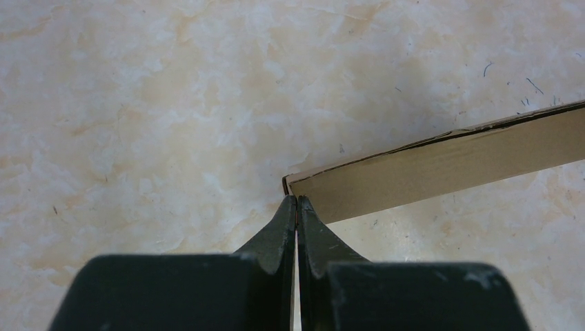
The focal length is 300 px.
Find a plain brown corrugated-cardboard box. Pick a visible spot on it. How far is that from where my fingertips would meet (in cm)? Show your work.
Where the fingertips would meet: at (297, 204), depth ≈ 14.9 cm
Plain brown corrugated-cardboard box: at (523, 144), depth ≈ 16.9 cm
Forward = object depth − fingertip depth = 16.9 − 14.9 = 2.0 cm
Right of the fingertips ≈ 13.0 cm
Down from the fingertips ≈ -3.1 cm
Total distance = √(forward² + right² + down²) = √(2.0² + 13.0² + (-3.1)²) = 13.5 cm
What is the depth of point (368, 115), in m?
0.313
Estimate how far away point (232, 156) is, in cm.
30.3
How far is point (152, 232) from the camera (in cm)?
28.8
